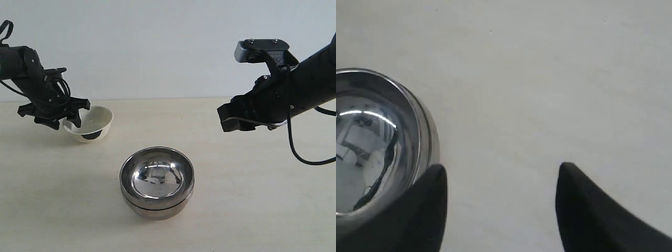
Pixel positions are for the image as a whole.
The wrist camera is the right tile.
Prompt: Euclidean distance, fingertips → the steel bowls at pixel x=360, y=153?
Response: 19.4 centimetres

